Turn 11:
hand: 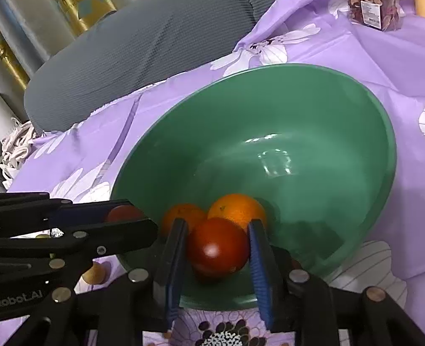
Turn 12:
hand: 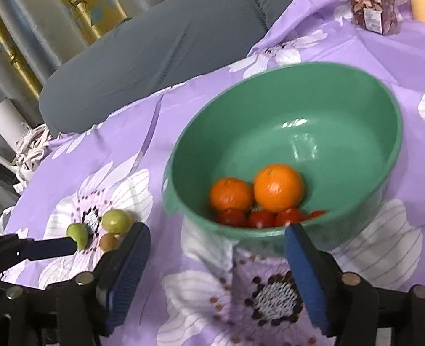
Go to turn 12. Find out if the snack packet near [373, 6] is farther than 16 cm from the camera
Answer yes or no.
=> Yes.
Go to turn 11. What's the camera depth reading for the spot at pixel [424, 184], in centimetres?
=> 16.1 cm.
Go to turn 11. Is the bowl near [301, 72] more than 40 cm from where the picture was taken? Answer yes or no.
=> No.
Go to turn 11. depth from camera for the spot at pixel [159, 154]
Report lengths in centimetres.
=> 24.2 cm.
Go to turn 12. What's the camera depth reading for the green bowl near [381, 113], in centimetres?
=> 18.6 cm.
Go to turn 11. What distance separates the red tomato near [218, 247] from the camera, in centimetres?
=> 10.5 cm.
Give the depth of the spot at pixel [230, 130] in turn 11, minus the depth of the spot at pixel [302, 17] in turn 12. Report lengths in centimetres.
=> -20.1 cm.
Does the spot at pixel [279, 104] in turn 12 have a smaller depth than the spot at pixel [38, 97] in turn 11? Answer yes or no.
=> Yes.
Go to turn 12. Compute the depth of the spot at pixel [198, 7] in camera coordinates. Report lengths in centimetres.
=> 53.9 cm.
